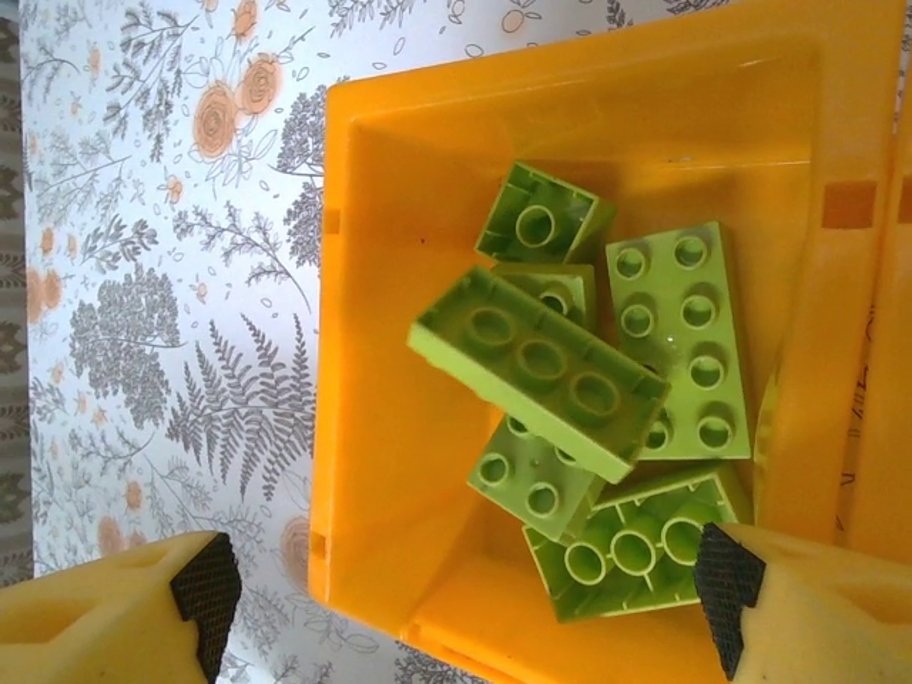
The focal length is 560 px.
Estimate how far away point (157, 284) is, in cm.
34.6
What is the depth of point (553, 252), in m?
0.171
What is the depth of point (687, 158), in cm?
16.2
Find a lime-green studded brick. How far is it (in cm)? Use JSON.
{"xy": [673, 292], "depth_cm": 15.2}
